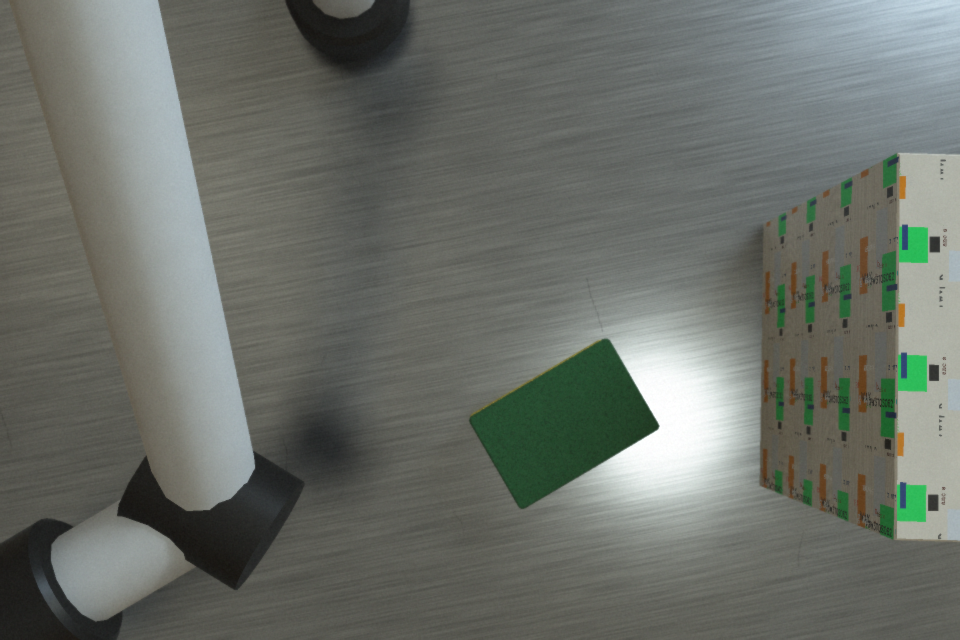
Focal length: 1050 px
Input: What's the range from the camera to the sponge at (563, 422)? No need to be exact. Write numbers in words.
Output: sixty-one centimetres
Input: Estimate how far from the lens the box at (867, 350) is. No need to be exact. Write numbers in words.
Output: forty-seven centimetres
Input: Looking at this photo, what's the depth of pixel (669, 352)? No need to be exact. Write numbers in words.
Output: sixty-five centimetres
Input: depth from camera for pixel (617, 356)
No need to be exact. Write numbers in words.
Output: sixty-one centimetres
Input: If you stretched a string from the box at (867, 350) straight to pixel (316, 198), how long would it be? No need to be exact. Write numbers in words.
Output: thirty-five centimetres
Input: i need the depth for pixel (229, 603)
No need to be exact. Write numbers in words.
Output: sixty-four centimetres
